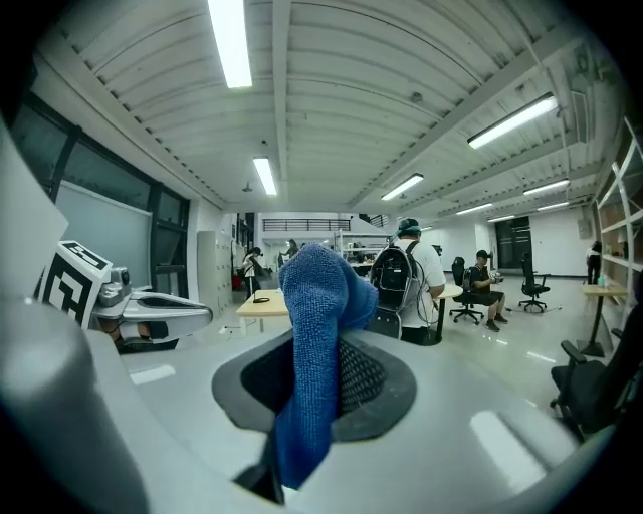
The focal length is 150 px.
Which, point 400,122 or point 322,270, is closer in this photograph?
point 322,270

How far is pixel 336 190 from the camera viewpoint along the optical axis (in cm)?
349.1

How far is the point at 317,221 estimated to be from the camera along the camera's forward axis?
15.458 ft

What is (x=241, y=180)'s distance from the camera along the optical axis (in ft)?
8.856

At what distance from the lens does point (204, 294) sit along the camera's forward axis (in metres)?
2.530

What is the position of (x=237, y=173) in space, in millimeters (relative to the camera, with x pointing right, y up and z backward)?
(-1529, 1462, -2437)

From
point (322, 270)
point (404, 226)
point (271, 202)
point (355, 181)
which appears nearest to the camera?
point (322, 270)

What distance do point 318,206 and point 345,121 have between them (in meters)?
2.518

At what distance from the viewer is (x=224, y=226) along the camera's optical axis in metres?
3.943

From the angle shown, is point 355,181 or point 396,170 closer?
point 396,170

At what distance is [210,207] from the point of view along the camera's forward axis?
3.133 meters

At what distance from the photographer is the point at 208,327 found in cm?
210.7

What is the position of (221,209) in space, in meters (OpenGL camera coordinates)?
(-2.703, 1.160, -3.666)

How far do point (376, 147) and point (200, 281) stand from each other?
3944 millimetres

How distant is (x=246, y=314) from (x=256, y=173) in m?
2.466

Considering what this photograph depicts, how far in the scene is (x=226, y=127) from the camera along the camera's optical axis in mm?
1367

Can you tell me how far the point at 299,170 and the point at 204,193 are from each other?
7.096 ft
